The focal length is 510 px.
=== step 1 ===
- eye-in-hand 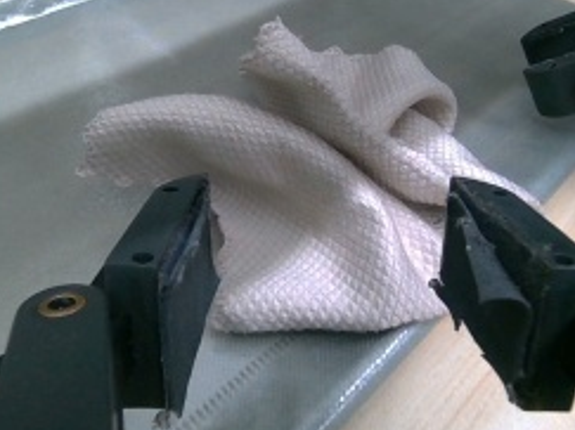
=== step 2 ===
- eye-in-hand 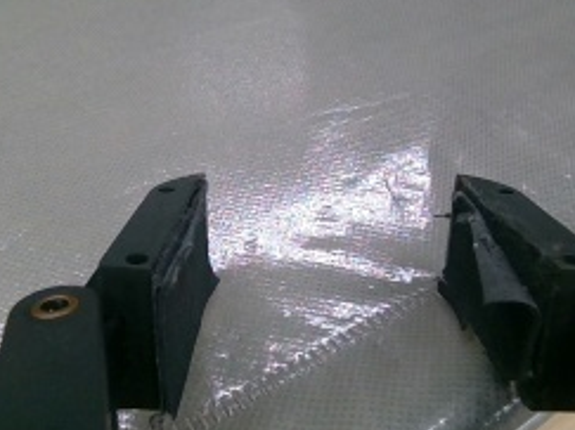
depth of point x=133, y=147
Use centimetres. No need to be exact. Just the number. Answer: 17
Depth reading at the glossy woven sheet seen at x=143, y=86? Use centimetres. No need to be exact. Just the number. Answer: 20
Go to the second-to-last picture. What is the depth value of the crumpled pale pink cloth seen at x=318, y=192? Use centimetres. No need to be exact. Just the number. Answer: 17
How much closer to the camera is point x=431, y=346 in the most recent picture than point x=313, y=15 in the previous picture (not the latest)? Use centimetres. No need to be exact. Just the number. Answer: 17
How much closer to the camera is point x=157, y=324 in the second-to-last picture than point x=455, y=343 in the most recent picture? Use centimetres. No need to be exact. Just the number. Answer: 3
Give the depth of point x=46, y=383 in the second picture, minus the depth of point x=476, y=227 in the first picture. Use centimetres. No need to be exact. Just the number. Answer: -4
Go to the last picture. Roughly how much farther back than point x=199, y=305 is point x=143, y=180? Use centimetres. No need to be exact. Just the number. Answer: 7
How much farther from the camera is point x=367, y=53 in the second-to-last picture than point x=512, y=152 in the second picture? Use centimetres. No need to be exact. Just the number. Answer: 8
